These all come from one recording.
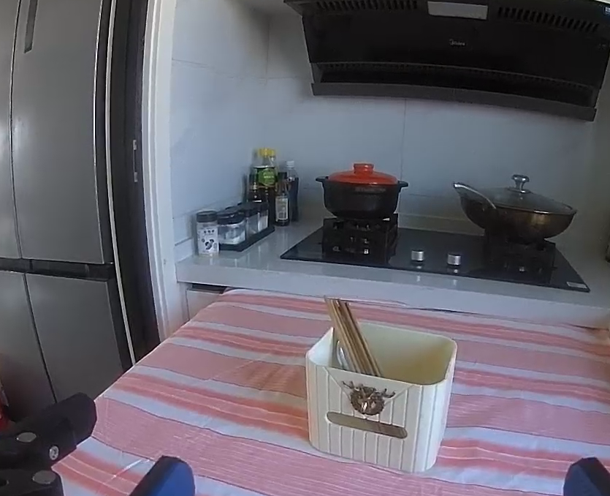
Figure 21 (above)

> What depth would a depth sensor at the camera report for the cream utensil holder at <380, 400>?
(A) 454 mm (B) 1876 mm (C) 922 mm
(A)
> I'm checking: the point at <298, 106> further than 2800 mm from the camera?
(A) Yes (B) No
(B)
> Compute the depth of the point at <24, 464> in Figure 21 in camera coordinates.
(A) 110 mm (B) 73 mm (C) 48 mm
(A)
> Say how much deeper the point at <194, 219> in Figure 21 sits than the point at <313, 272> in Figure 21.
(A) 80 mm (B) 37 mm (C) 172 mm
(C)
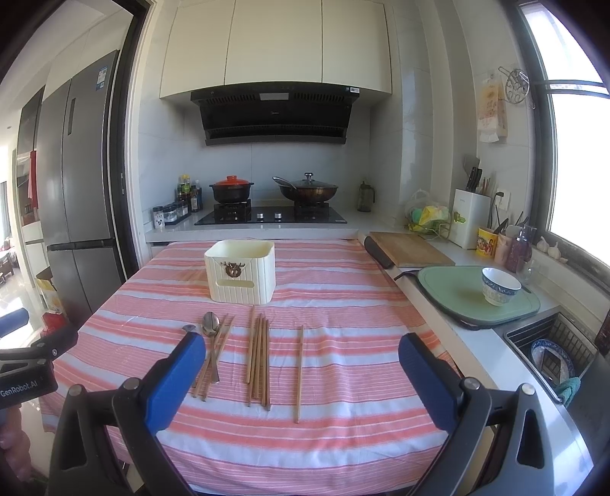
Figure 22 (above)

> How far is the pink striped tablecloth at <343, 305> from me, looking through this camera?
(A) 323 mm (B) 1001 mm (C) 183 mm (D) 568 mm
(D)
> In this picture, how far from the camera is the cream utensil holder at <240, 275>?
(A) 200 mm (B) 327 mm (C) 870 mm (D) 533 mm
(D)
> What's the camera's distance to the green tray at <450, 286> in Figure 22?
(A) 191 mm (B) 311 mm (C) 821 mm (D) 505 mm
(D)
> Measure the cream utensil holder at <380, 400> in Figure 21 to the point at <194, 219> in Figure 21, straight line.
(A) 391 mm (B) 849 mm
(B)
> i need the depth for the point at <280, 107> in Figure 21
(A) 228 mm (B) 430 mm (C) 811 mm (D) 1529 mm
(D)
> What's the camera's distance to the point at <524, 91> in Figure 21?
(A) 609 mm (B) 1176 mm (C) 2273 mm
(B)
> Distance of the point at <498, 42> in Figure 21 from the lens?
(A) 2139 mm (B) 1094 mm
(B)
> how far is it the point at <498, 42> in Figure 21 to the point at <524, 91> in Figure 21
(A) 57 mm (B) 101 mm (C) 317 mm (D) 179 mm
(D)
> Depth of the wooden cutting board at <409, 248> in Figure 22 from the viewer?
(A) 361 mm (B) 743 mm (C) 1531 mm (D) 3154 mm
(B)
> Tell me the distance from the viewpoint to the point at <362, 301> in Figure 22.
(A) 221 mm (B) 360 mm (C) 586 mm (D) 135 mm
(C)
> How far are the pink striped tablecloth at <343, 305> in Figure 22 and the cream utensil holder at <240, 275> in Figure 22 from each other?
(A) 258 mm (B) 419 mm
(A)
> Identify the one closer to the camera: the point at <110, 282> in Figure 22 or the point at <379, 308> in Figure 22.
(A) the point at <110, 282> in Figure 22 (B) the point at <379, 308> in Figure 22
(B)
